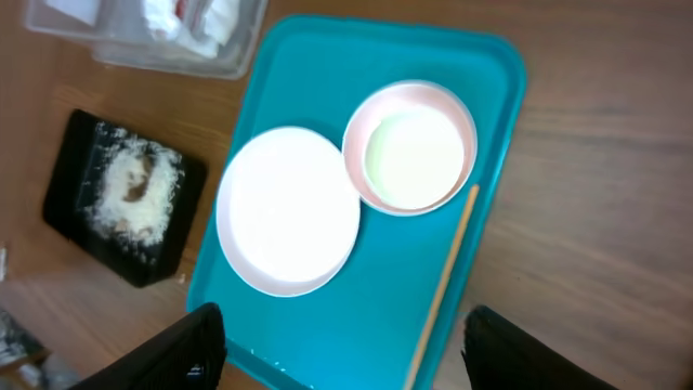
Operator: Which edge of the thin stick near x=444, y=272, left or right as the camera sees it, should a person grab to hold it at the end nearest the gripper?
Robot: left
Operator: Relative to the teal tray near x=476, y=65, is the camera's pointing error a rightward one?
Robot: no
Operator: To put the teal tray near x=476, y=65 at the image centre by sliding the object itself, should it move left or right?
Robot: left
